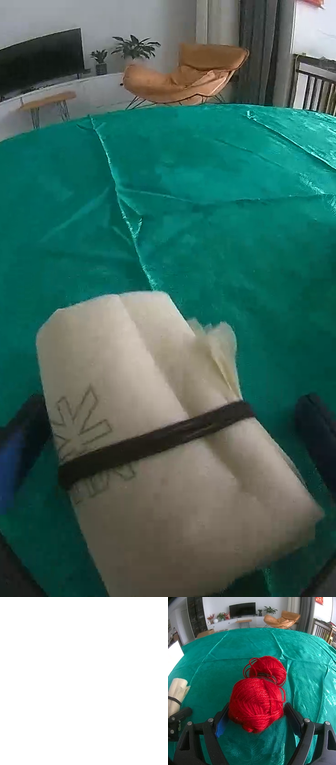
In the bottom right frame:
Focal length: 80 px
Does the red yarn at <258, 698> sit beyond the 170 mm mark from the camera?
Nope

What depth would a depth sensor at the camera report for pixel <246, 618>? I need it in millimetres. Tell me briefly.
Roughly 1936 mm from the viewpoint.

How far does the red yarn at <258, 698> sit from pixel <295, 629>? I need it in millimetres. Tell me briefly.
~2806 mm

camera to pixel <295, 629> distance pls
I need it in millimetres. Tell me briefly.
1861 mm or so.

Tell me the distance between the camera and pixel <201, 632>. I need it in millimetres. Tell me briefly.
Somewhere near 2276 mm.

Is pixel <259, 721> out past 40 mm from the camera?
Yep

How far is pixel <229, 689> from where the picture was taken? I need it in millimetres. Tell me briefly.
That's 141 mm.

what is distance of pixel <204, 704> to the camera
I need it in millimetres. Tell me briefly.
The depth is 123 mm.

